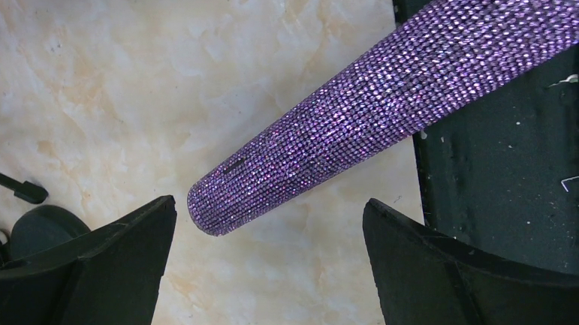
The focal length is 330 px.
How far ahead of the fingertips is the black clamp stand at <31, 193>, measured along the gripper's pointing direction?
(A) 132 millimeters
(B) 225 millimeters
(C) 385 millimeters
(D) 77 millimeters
D

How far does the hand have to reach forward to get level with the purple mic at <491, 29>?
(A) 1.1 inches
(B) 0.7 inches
B

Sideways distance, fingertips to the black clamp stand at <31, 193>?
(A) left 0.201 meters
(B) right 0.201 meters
A

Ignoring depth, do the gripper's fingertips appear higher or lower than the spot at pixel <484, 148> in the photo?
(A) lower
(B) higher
A

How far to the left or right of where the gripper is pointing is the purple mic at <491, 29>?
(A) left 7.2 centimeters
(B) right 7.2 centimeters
B

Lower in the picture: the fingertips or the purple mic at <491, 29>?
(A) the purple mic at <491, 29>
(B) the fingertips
B

